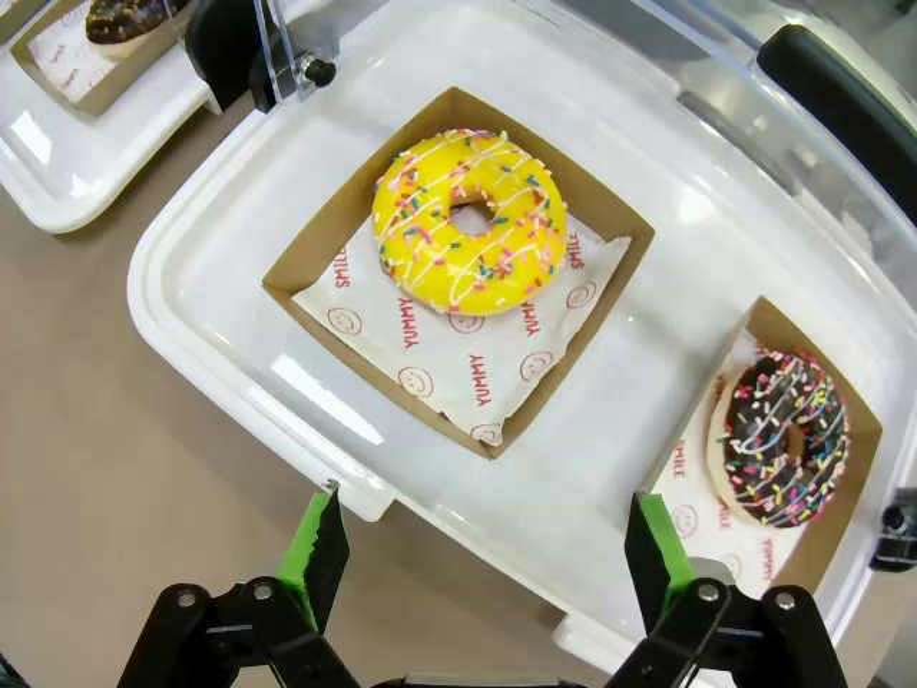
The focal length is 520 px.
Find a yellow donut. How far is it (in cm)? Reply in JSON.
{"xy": [463, 273], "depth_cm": 22.4}
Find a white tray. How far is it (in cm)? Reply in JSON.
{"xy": [542, 512], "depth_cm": 24.0}
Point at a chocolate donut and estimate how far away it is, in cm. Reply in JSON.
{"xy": [778, 443], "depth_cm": 22.1}
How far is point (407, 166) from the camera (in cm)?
23.0
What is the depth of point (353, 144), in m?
0.258
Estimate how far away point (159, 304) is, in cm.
22.1
